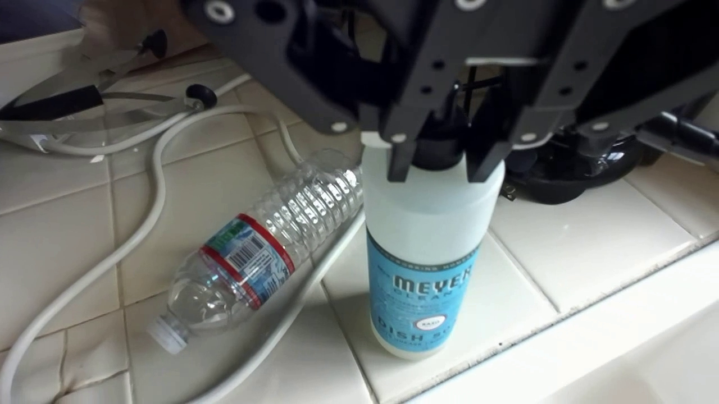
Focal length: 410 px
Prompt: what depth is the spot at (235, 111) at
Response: 36 cm

